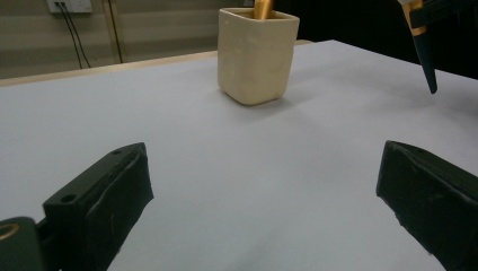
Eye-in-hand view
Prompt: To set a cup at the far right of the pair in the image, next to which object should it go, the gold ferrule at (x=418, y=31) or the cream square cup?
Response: the gold ferrule

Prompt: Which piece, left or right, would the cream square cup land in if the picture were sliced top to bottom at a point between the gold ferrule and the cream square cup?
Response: left

